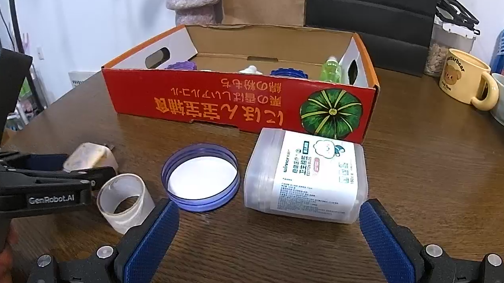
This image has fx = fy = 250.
Starting at the purple-rimmed round lid @ (201, 176) in the picture, which horizontal direction leads away from the yellow bear mug @ (464, 79), right or left? Answer in JSON. -> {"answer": "left"}
The yellow bear mug @ (464, 79) would linger in the frame longest under a pan in which direction, right or left? Answer in JSON. -> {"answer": "right"}
